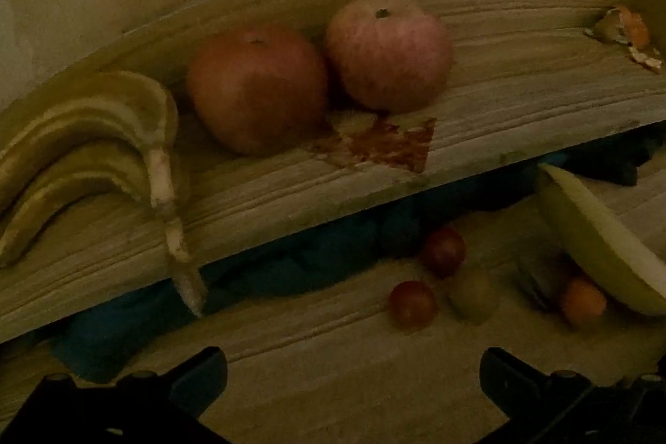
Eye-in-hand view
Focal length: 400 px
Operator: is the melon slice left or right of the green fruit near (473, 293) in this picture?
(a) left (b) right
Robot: (b) right
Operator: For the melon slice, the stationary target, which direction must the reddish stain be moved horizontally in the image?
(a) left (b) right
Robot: (b) right
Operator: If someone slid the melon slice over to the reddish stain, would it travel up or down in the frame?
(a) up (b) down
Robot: (a) up
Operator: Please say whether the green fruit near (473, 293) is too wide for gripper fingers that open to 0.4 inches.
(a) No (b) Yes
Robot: (b) Yes
